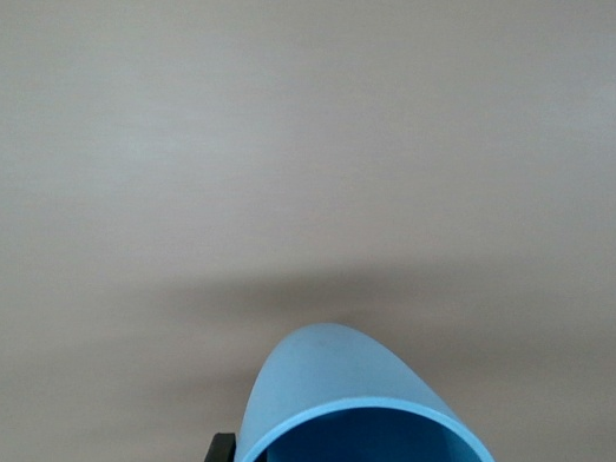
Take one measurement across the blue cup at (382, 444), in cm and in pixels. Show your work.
Real size ~ 7.0 cm
Opposite edges: (237, 444), (482, 444)
Size in the image = 482 - 237 = 245 px
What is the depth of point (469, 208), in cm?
31.3
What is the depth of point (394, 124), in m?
0.300
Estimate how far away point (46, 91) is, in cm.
28.7
